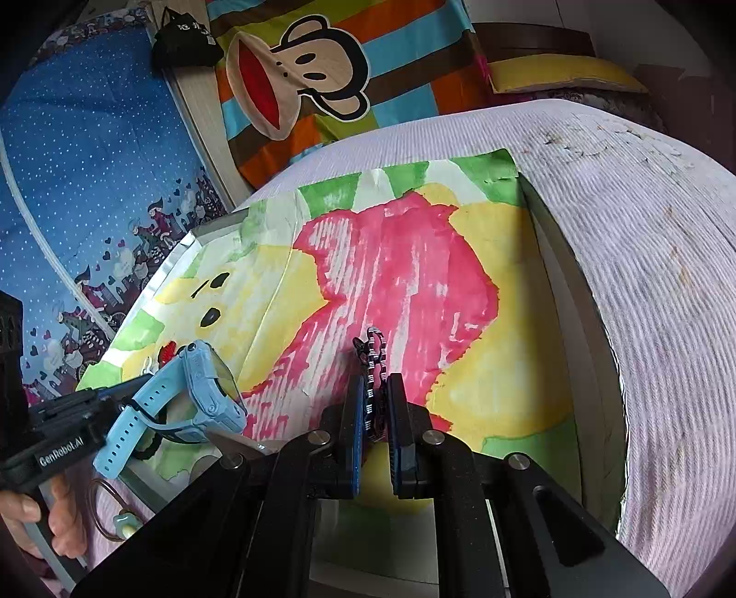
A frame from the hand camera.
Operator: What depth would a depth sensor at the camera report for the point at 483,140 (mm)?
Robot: 258 millimetres.
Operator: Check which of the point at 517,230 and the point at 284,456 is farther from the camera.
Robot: The point at 517,230.
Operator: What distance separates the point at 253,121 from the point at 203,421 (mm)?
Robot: 1381 millimetres.
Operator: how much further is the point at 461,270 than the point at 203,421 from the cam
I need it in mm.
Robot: 56 millimetres.
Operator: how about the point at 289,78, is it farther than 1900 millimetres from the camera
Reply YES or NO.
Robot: NO.
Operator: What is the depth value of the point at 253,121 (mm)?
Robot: 1017 millimetres.
